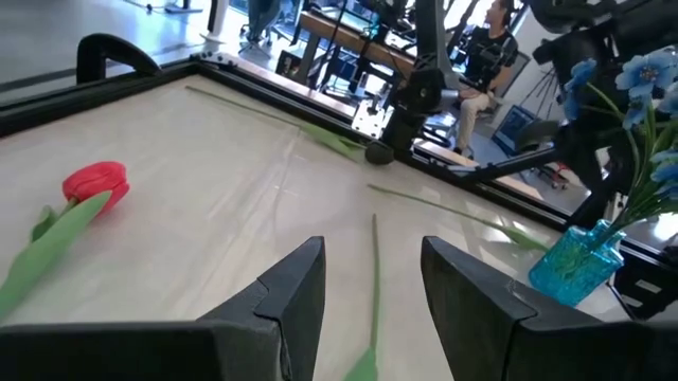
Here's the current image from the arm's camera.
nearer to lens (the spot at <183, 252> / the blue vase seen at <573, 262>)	spot at <183, 252>
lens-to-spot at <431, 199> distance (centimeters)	52
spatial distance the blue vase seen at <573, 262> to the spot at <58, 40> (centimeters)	285
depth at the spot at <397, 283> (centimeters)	34
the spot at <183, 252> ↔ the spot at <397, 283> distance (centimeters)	20
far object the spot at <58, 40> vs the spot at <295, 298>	spot at <58, 40>
